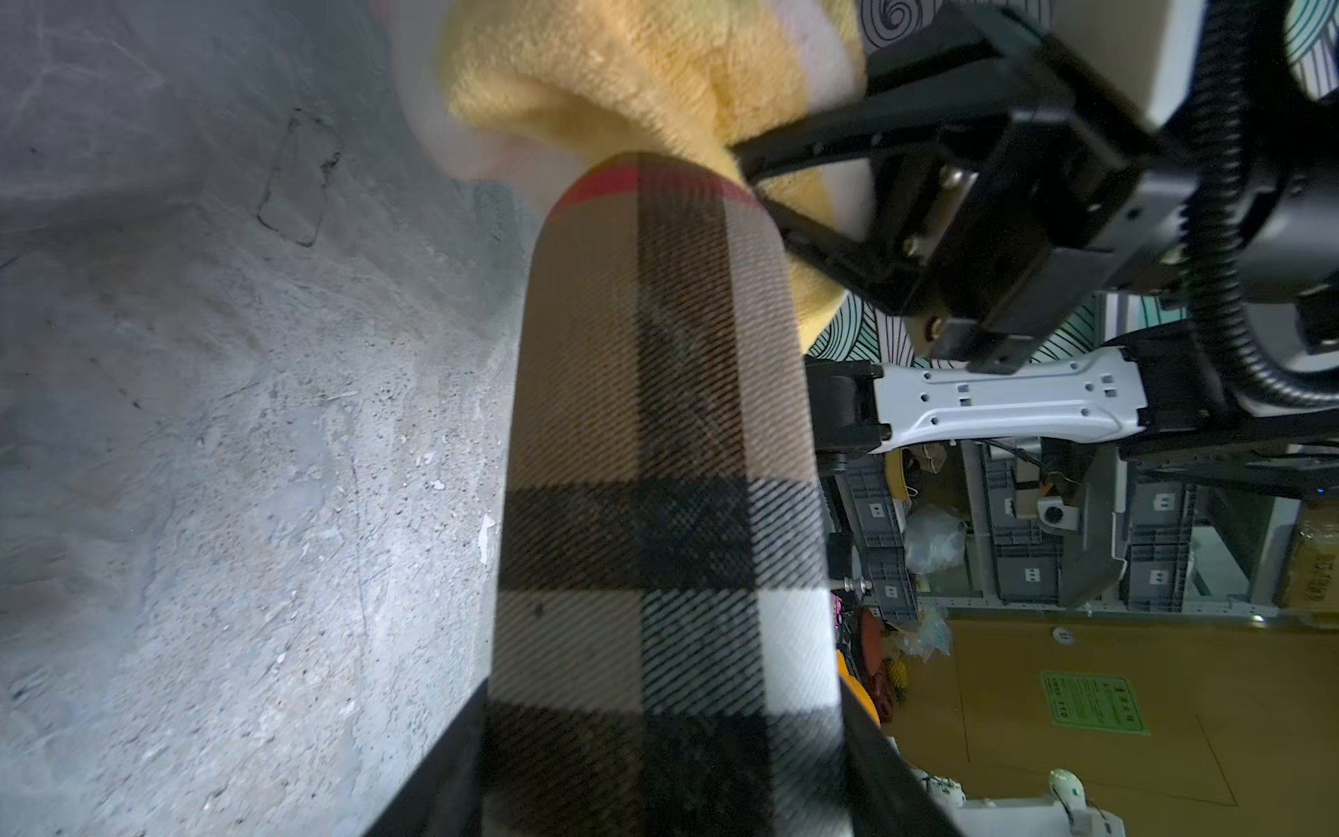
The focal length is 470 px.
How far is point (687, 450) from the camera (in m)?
0.073
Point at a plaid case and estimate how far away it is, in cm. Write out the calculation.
Position in the image: (644, 350)
Opposite edges: (506, 494), (819, 496)
Size in pixels = √((819 - 506)² + (496 - 494)²) = 313 px
Real size ≈ 5.3 cm
Depth = focal length · real size / size in pixels = 470 · 5.3 / 313 = 8.0 cm
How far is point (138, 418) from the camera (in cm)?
14.0
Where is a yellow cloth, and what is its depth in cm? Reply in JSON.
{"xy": [593, 77], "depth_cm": 10.5}
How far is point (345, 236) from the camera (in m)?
0.197
